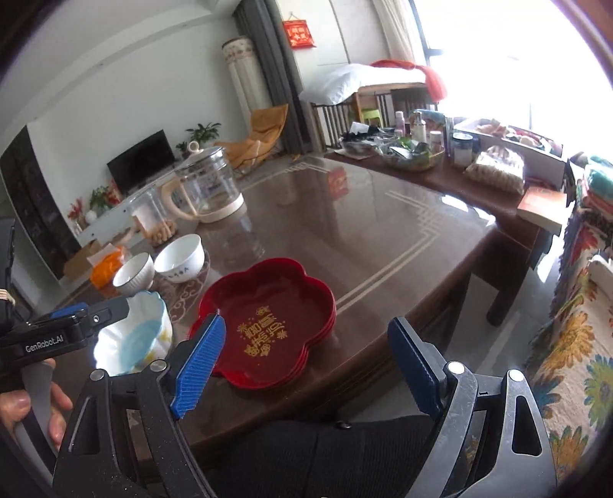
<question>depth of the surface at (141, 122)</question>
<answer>6.7 feet</answer>
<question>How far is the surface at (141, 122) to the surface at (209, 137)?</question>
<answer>3.1 feet</answer>
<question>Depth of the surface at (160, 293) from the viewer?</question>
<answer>1.4 feet</answer>
